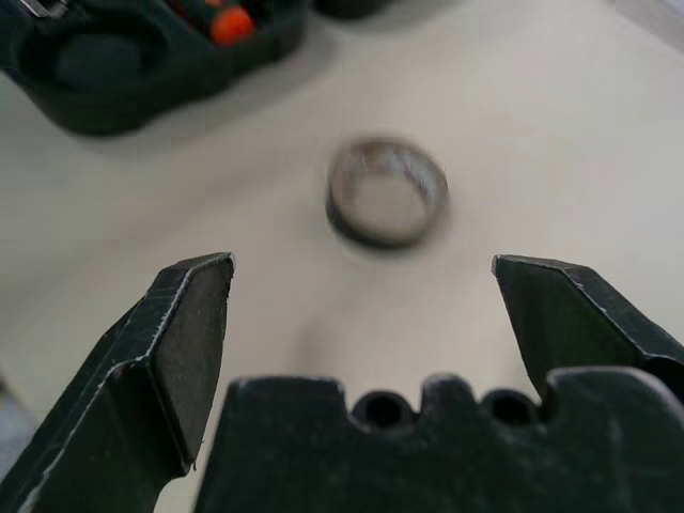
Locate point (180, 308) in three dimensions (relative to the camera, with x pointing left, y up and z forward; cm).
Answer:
(2.5, -0.9, 6.7)

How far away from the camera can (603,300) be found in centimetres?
6.8

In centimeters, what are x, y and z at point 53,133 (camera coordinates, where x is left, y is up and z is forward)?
(11.7, 5.1, 17.3)

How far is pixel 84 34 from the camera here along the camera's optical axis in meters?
0.187

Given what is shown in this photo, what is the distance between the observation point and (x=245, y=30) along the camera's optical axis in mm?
191

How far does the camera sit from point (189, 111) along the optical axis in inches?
7.24

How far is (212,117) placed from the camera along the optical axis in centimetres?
18.4

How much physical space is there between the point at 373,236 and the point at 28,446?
0.132 metres

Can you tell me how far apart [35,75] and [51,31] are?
3.1cm

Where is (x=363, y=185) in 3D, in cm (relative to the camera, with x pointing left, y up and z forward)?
(-1.1, 2.9, 17.7)

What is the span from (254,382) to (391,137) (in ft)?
0.514

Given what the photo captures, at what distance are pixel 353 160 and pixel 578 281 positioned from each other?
122mm

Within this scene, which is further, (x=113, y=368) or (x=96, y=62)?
(x=96, y=62)

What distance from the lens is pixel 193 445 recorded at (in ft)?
0.226

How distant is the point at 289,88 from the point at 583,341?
16.7 centimetres

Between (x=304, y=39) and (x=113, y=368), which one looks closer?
(x=113, y=368)

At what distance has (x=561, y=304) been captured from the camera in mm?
76

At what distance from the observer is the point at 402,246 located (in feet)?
0.547

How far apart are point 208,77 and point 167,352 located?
6.22 inches

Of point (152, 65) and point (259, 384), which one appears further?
point (152, 65)

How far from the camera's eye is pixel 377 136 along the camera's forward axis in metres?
0.188
